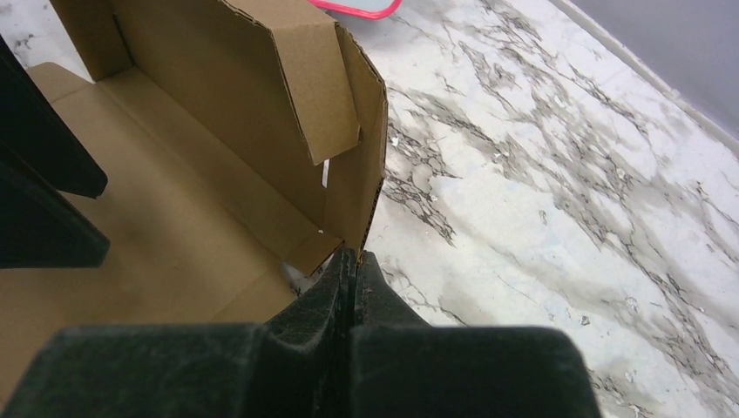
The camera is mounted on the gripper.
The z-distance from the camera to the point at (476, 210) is 0.279m.
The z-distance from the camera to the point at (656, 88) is 0.403m.
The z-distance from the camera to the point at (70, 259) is 0.145m.
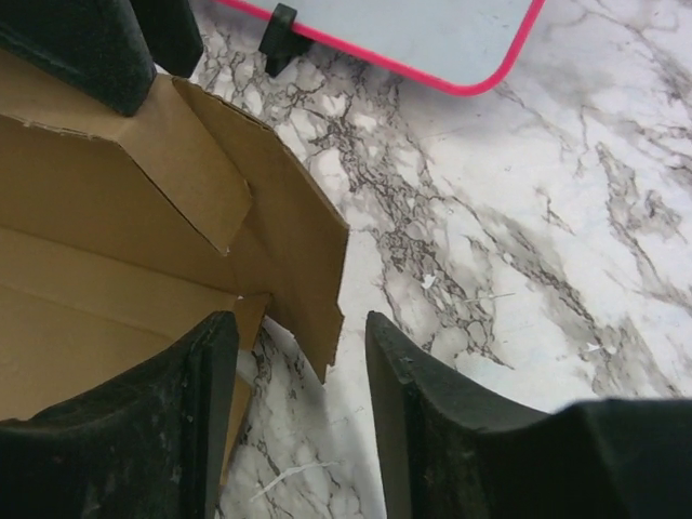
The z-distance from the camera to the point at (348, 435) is 0.210m.
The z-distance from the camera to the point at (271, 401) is 0.213m.
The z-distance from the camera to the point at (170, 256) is 0.214m.
